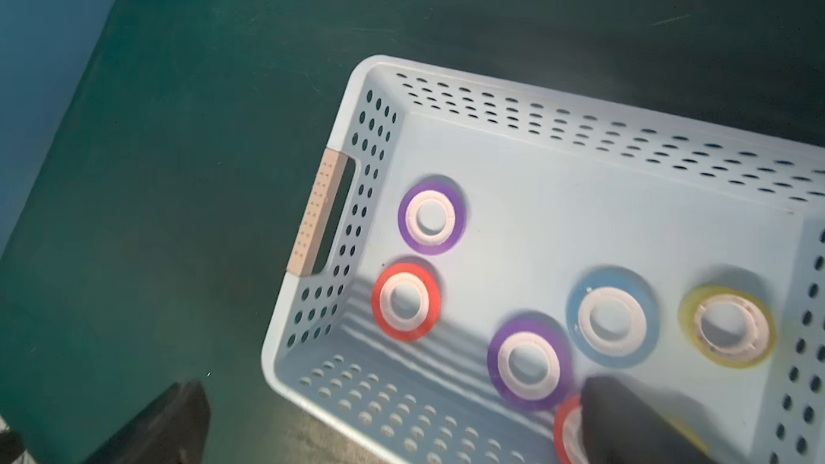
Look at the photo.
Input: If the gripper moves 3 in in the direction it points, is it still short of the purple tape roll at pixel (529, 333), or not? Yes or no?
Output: yes
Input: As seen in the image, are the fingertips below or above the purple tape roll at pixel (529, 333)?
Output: below
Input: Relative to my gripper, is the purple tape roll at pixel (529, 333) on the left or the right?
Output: right
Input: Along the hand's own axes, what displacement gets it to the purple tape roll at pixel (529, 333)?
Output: right: 3.9 in, down: 4.7 in, forward: 5.7 in
